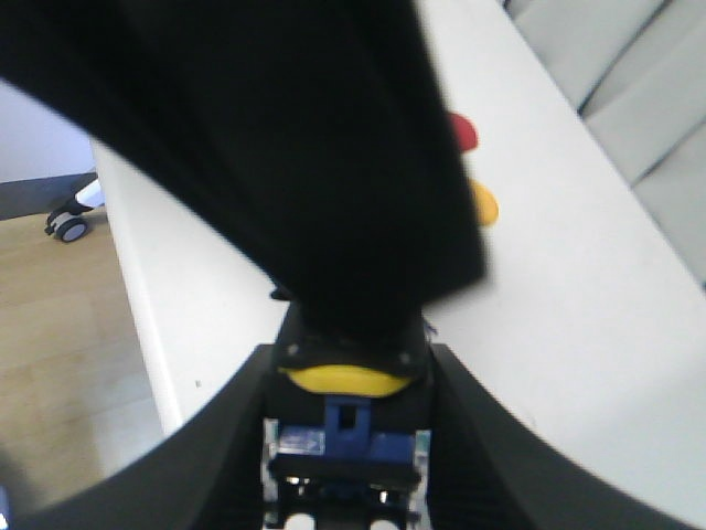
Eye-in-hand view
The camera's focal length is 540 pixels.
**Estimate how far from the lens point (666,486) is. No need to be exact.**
15 in

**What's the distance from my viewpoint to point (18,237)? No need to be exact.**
42 in

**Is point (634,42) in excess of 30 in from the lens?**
no

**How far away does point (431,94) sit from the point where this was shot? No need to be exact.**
3 in

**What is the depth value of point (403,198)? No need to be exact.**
4 in

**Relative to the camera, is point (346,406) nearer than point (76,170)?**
yes

